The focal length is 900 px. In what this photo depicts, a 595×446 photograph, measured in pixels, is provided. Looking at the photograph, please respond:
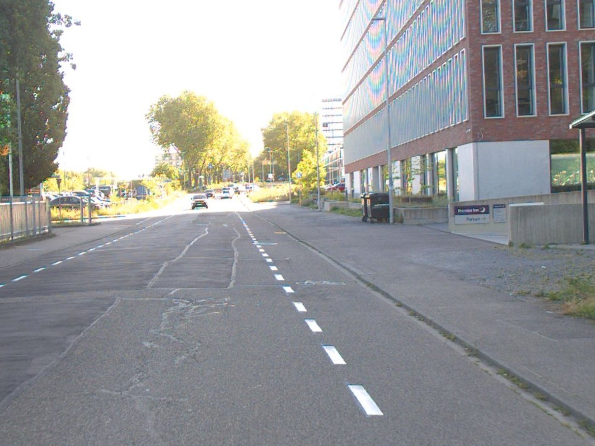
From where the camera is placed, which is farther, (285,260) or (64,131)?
(64,131)

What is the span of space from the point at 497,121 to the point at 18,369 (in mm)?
33101

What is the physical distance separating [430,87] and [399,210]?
1021cm

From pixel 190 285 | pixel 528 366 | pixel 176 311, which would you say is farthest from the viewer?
pixel 190 285

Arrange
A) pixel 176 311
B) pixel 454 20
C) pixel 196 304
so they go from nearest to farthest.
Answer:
pixel 176 311
pixel 196 304
pixel 454 20

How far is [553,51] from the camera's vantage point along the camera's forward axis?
137ft

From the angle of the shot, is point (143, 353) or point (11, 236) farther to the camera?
point (11, 236)

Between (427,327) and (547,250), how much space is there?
1144 centimetres

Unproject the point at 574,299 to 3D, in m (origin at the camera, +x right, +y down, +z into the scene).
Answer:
(3.56, 0.94, 11.93)

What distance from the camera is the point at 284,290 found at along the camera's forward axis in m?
14.3

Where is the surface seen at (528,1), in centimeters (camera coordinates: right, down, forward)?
(979, -897, 3871)

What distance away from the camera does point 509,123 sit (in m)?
38.7

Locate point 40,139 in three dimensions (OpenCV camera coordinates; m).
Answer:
(-14.94, -4.65, 51.76)

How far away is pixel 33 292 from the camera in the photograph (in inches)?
586

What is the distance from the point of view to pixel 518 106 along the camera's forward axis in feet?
147

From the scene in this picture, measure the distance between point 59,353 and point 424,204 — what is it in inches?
1249

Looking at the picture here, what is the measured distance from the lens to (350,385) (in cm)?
724

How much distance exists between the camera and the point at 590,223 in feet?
76.6

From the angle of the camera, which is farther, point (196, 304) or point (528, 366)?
point (196, 304)

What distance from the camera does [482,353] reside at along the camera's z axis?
30.0 feet

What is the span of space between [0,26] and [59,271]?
923 cm

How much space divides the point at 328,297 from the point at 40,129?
138 ft

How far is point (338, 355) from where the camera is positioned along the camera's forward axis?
341 inches
